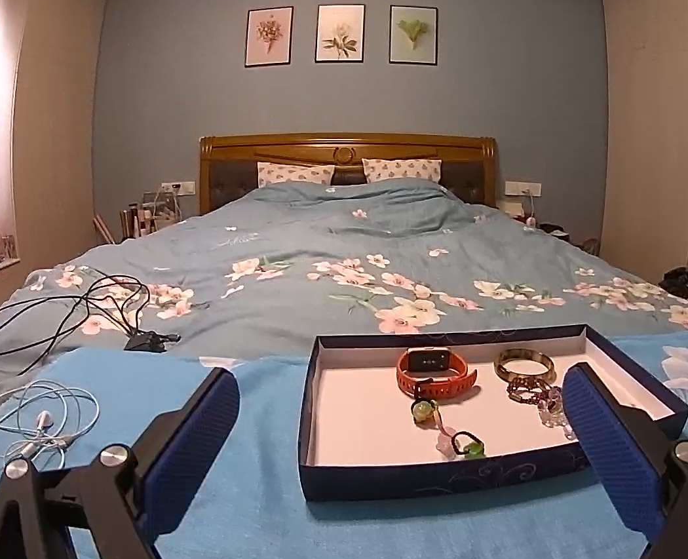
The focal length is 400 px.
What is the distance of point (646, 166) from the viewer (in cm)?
182.7

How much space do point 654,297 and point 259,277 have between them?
3.033 ft

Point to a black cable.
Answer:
(68, 318)

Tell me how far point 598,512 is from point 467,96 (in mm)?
2459

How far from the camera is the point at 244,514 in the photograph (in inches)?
8.44

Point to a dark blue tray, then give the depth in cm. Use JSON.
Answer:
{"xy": [330, 481], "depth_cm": 22.4}

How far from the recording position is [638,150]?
187.7 centimetres

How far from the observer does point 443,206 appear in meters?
1.899

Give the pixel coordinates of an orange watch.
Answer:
(435,373)

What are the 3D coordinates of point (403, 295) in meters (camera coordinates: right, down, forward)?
(0.109, 0.031, 0.744)

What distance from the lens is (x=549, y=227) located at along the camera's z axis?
235.5cm

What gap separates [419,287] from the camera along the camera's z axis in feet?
2.963

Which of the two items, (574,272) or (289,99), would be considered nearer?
(574,272)

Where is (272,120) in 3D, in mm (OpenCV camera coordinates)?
(-459, -954, 2311)

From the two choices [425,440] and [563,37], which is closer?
[425,440]

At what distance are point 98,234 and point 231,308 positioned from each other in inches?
96.37

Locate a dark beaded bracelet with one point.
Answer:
(528,390)

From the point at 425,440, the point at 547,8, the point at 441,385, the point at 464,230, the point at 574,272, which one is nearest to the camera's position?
the point at 425,440

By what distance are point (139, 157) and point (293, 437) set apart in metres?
2.681

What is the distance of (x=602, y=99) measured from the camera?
83.85 inches

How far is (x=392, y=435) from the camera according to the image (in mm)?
293
